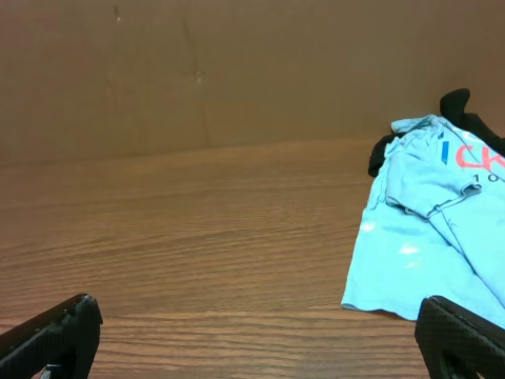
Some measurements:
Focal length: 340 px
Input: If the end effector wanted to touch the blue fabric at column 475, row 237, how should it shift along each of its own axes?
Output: Right: 209 millimeters, down: 109 millimeters, forward: 209 millimeters.
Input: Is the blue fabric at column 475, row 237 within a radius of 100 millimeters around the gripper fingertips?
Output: No.
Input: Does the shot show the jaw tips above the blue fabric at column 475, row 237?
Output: No.
